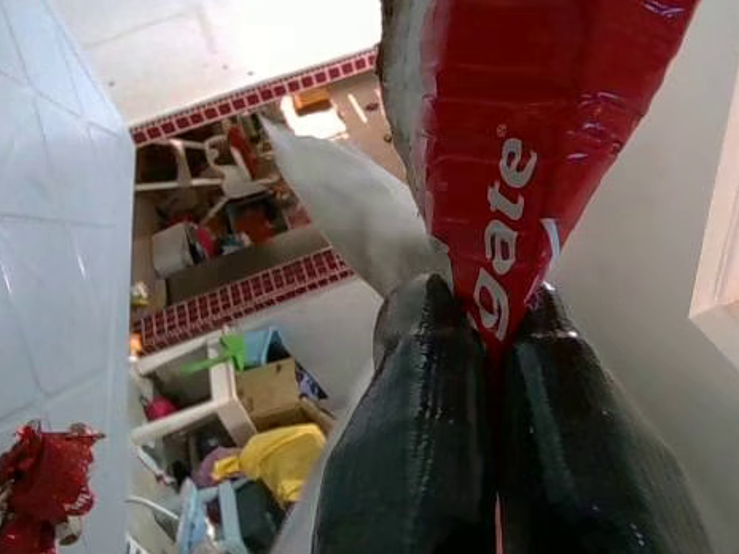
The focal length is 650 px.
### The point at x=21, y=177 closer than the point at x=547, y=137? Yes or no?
no

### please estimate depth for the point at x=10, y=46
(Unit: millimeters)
approximately 467 millimeters

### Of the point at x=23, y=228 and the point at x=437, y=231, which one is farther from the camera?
the point at x=23, y=228

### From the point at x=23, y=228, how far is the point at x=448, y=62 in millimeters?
approximately 368 millimeters

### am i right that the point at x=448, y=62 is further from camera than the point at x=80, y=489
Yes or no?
no

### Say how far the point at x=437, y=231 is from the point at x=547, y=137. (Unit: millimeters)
approximately 17 millimeters

